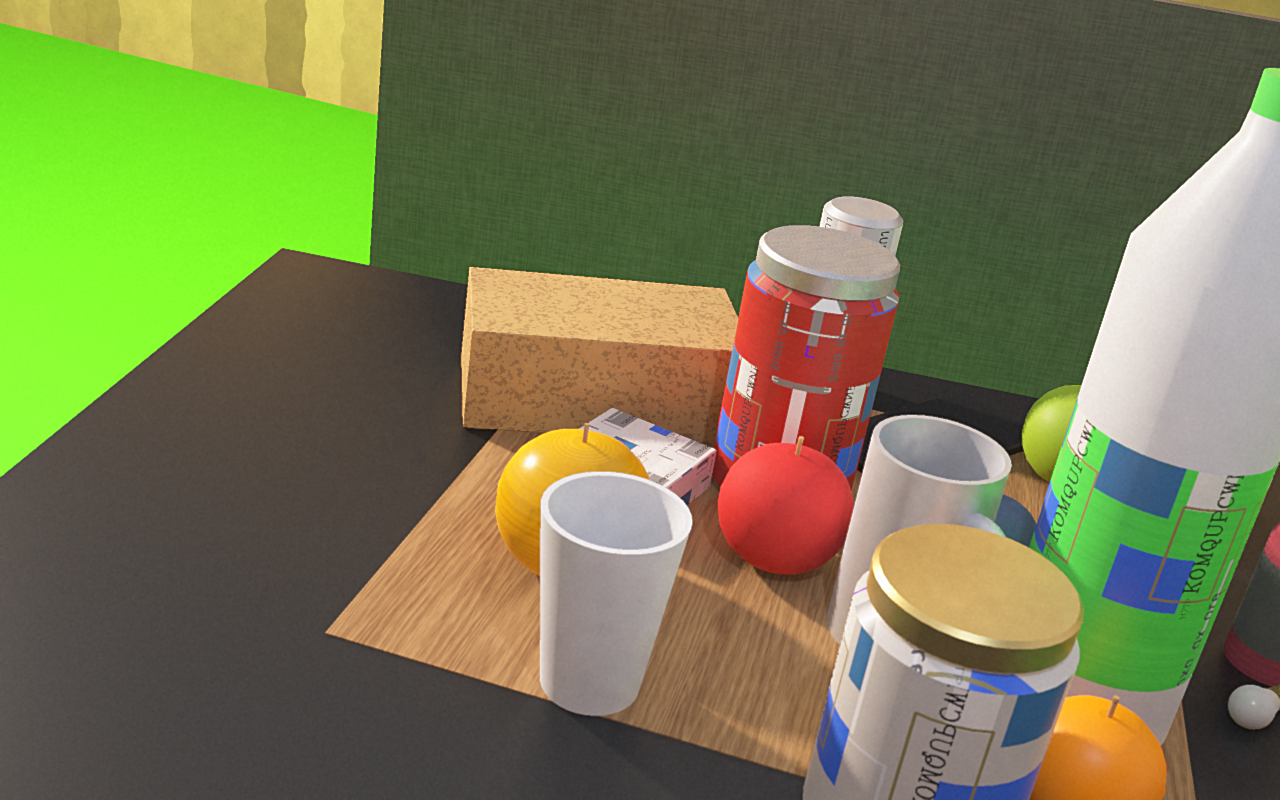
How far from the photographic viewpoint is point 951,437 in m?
0.679

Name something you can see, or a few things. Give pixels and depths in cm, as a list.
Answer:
- jar (808, 346): 73.1 cm

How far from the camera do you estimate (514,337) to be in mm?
802

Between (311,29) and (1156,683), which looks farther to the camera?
(311,29)

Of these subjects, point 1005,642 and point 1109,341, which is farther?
point 1109,341

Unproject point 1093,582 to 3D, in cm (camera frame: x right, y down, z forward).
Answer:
(20.2, 8.1, 60.1)

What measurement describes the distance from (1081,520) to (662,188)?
69.5 centimetres

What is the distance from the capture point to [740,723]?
2.027ft

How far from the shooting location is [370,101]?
3.737 metres

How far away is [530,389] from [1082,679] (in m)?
0.362

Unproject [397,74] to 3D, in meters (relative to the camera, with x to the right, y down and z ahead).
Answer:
(-0.219, -0.294, 1.221)

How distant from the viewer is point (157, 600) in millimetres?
638

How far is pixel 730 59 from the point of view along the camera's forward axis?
1.167m

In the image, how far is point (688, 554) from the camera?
737 millimetres

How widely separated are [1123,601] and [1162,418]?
0.089 metres

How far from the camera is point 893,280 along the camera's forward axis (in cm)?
73.6

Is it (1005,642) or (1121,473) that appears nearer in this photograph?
(1005,642)

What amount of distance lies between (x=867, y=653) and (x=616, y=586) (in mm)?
112
